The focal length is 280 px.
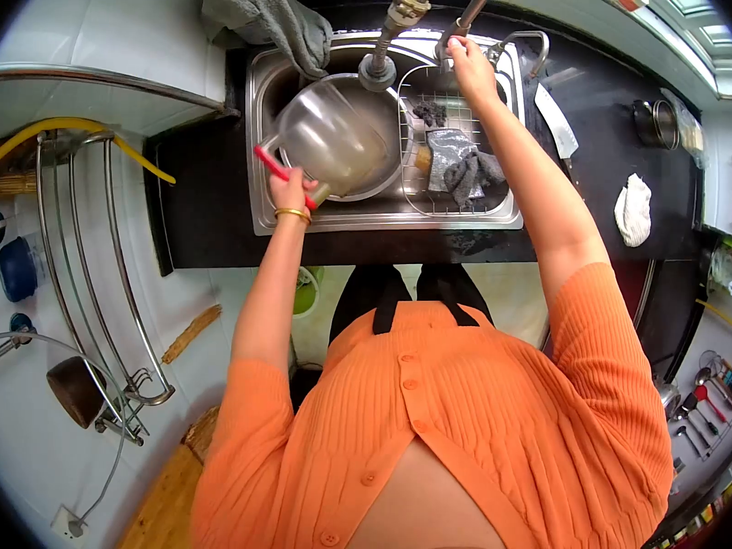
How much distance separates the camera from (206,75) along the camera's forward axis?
13.73 inches

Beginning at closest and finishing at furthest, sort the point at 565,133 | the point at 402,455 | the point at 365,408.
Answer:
the point at 402,455 < the point at 365,408 < the point at 565,133

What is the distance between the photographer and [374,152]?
556mm

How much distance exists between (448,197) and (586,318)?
1.592ft

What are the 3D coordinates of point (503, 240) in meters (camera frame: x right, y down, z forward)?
(0.292, -0.071, 0.544)

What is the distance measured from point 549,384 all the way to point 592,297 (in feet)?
0.283

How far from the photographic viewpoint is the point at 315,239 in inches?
27.59

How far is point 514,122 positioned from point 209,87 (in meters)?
0.506

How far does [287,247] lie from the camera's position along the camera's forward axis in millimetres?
412

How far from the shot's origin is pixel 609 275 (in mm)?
194

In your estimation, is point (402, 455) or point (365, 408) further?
point (365, 408)

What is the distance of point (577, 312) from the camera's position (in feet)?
0.645

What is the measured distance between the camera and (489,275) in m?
1.345

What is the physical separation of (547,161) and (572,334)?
0.634 feet

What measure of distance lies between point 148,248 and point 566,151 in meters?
0.976

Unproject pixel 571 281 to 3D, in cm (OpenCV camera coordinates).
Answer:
(20.0, 0.8, 22.0)

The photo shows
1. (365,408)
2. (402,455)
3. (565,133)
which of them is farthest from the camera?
(565,133)

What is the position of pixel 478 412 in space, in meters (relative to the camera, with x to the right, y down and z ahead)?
(0.092, 0.115, 0.200)

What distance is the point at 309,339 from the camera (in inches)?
60.86

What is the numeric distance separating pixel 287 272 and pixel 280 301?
0.153ft

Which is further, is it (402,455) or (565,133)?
(565,133)

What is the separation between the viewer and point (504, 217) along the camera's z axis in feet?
1.726
